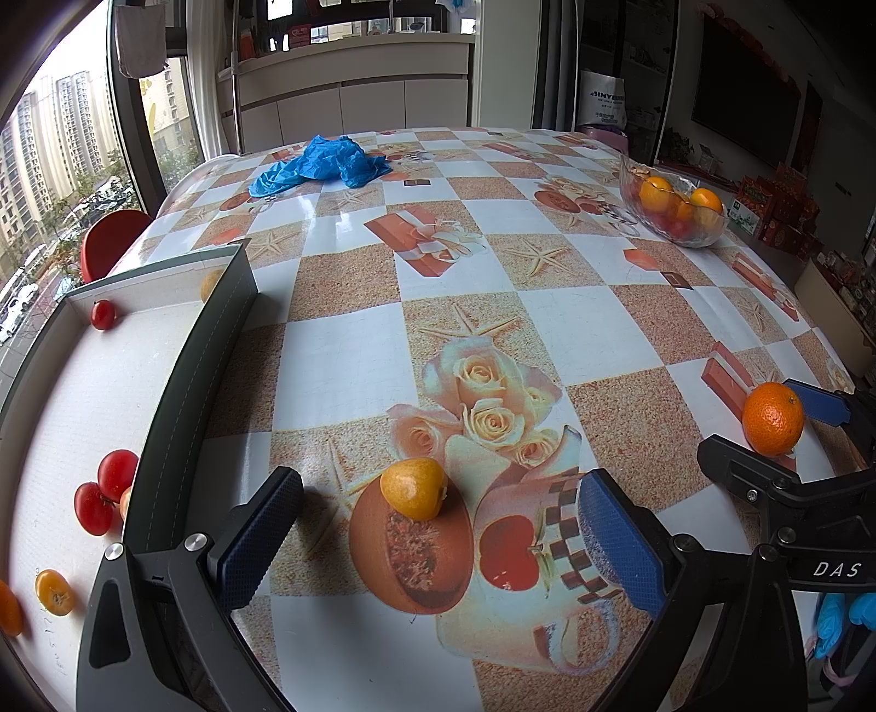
The small yellow-orange fruit at (413, 488) to the shallow dark-walled tray at (180, 383), how far? Give it in meters. Roughly is fine. 0.10
Would the small yellow-orange fruit make it through a 0.04 metres-wide passage? Yes or no? Yes
